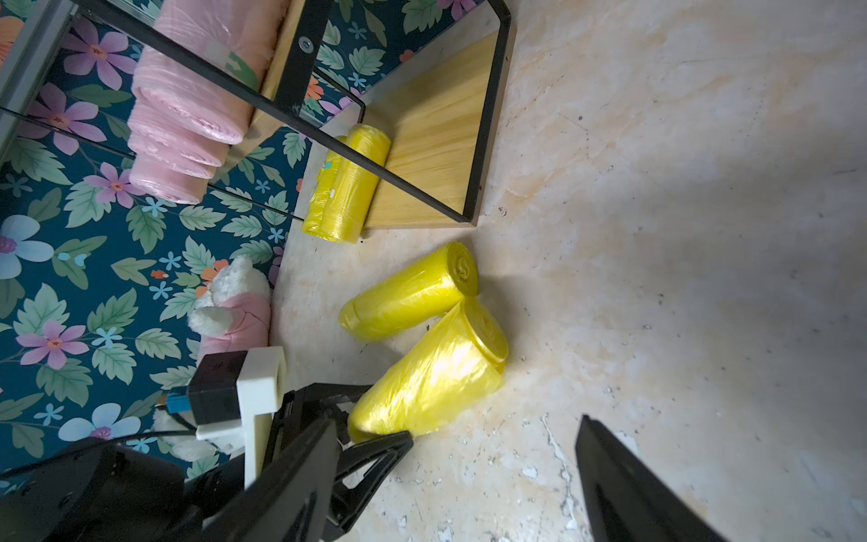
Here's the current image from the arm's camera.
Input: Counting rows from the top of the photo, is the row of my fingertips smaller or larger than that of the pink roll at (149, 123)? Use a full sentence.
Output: The row number is larger for the fingertips.
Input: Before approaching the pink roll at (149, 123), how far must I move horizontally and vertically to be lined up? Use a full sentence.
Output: The planar move that aligns the end effector with the pink roll at (149, 123) is 18.9 centimetres to the left and 7.7 centimetres up.
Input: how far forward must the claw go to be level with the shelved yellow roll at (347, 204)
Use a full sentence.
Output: Depth-wise, along the approach, the shelved yellow roll at (347, 204) lies in front of the fingers by 29.8 centimetres.
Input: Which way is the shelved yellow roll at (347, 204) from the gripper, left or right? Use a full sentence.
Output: From the hand's current position, the shelved yellow roll at (347, 204) is to the left.
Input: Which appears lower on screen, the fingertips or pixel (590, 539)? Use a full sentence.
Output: In the image, pixel (590, 539) appears lower than the fingertips.
